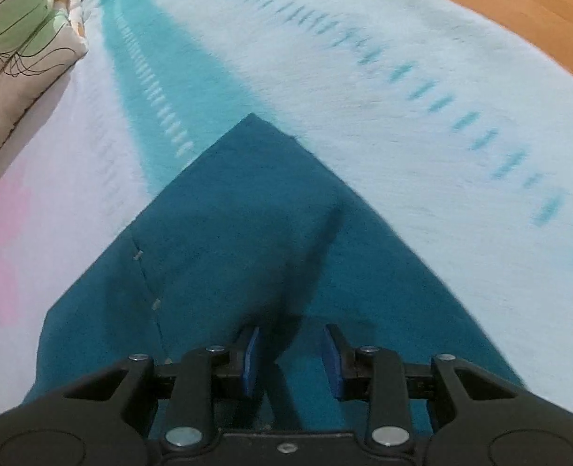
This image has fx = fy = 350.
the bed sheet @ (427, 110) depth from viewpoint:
18.8 cm
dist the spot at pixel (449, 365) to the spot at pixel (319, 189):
11.2 cm
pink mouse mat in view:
no
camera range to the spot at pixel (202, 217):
19.1 cm
